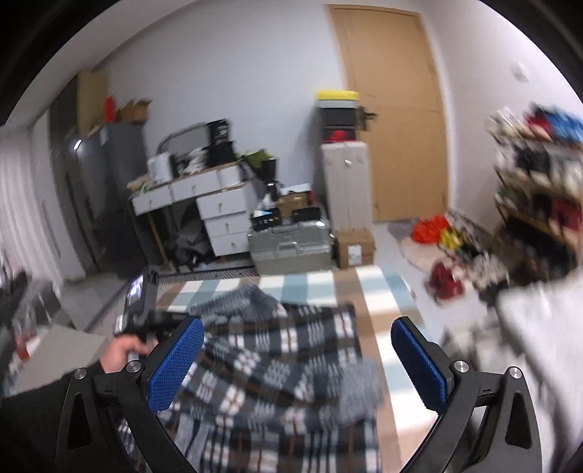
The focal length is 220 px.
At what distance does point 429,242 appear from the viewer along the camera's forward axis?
4.624 feet

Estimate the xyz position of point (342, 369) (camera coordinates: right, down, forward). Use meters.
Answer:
(0.062, 0.166, 0.286)

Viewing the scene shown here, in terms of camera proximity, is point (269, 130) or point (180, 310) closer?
point (180, 310)

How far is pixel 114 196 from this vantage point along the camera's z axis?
1.301 meters

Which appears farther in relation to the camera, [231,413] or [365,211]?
[365,211]

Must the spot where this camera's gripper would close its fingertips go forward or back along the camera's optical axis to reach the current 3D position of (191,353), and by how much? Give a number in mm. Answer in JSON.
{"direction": "back", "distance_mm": 40}

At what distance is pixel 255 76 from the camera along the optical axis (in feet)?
4.399

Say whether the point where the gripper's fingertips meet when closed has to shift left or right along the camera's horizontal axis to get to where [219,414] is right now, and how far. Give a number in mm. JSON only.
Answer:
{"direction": "left", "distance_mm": 111}

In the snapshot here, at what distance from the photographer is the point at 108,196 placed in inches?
51.03

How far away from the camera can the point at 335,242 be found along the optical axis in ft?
4.495

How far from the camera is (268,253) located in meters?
1.297

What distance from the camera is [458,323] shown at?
2.563 ft

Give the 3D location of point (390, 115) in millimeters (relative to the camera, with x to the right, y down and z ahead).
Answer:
(730, -1093, 1463)

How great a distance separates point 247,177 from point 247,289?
1225 mm

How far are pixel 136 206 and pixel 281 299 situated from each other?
153.0 cm

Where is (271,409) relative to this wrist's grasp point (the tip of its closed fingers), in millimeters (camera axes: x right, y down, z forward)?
(-38, 178, 124)

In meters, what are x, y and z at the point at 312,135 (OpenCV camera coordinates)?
(0.107, -0.888, 1.555)

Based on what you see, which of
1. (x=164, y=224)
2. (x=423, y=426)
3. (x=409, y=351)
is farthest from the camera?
(x=164, y=224)

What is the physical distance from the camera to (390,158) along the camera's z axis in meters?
1.626

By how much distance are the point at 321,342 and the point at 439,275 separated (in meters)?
0.850

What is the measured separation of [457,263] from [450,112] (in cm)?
139.1

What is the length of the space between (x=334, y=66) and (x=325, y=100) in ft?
1.743

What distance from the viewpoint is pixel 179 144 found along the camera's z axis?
1443 mm

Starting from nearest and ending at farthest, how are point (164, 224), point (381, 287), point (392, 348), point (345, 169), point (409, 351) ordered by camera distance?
1. point (409, 351)
2. point (392, 348)
3. point (381, 287)
4. point (345, 169)
5. point (164, 224)

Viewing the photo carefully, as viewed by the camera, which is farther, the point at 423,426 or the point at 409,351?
the point at 423,426

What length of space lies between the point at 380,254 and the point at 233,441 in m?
1.386

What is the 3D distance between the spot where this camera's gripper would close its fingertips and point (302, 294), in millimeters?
394
